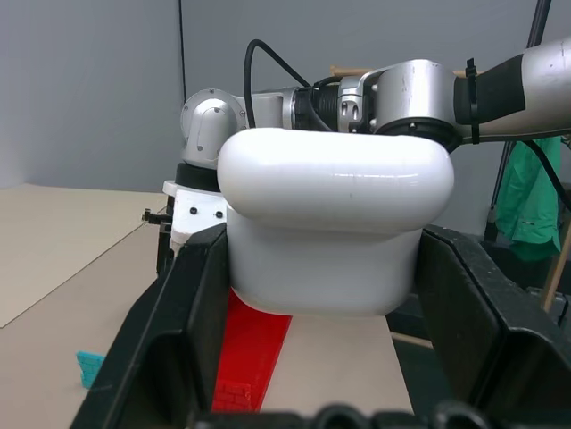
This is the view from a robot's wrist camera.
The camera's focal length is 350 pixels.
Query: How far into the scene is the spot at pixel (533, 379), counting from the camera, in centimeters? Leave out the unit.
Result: 5.8
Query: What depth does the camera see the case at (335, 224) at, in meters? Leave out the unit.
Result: 0.076
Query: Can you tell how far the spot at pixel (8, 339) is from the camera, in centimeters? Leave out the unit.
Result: 32.5
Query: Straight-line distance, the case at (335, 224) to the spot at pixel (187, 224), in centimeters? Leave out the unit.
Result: 22.8
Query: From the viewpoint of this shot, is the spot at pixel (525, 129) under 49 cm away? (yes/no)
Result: yes
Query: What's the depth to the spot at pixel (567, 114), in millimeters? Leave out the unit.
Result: 266
